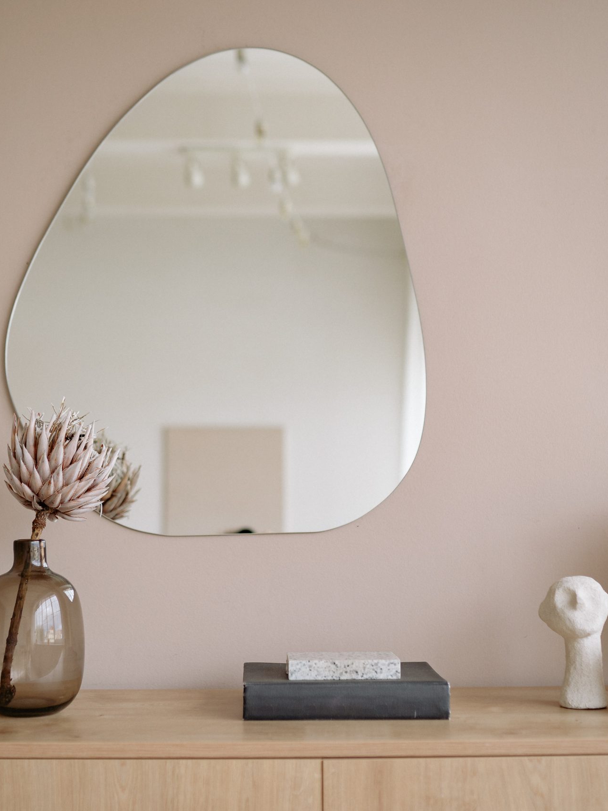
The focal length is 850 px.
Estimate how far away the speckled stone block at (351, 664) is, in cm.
140.2
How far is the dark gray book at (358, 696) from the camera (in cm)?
136.0
